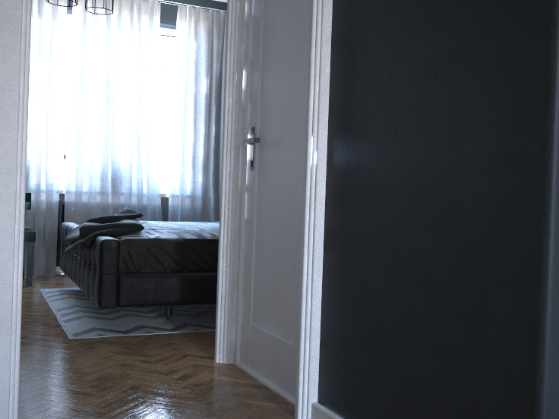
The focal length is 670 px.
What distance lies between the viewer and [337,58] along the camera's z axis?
2447mm

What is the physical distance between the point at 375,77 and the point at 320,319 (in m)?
0.91

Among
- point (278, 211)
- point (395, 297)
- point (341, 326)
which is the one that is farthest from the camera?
point (278, 211)

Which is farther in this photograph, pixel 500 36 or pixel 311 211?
pixel 311 211

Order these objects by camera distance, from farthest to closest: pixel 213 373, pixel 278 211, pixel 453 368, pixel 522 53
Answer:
1. pixel 213 373
2. pixel 278 211
3. pixel 453 368
4. pixel 522 53

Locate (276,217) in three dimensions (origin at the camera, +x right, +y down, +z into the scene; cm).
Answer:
(-1, 4, 300)

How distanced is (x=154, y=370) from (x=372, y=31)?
1900mm

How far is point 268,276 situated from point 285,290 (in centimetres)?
20

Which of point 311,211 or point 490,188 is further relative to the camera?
point 311,211

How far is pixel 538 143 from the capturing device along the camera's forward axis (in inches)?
60.6

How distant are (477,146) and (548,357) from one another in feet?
1.83

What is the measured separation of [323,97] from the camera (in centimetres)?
249

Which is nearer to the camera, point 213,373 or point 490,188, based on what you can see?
point 490,188

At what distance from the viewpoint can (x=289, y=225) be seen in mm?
2864

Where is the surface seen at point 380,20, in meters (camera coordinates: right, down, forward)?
(0.33, -0.62, 2.19)

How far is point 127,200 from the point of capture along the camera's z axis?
22.1ft

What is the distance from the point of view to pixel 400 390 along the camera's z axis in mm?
2027

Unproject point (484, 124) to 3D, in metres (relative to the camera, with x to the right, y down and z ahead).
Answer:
(0.53, -0.22, 1.71)

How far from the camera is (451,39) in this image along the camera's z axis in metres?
1.84

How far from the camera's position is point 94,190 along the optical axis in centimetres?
662

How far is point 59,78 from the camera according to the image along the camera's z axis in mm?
6493

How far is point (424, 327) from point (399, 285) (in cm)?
17

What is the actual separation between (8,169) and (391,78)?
1209 millimetres
